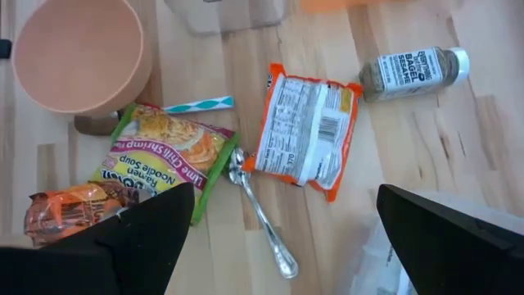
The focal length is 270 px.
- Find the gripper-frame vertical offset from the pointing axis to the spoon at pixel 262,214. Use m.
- Down by 0.130 m.
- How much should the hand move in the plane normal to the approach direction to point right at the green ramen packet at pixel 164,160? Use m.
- Left by 0.121 m; down by 0.059 m.
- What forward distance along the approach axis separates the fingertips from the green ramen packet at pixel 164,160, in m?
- 0.175 m.
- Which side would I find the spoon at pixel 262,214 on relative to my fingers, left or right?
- Left.
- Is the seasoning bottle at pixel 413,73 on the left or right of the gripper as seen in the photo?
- Right.
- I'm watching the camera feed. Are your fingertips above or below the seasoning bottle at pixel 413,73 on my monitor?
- Below.
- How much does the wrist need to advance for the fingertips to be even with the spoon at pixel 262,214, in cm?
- 17.7 cm.
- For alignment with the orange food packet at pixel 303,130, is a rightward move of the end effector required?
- Yes.
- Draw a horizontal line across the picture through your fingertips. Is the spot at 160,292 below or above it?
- Below.
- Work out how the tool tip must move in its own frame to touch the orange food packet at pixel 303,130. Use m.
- Right by 0.034 m; down by 0.030 m; forward by 0.194 m.
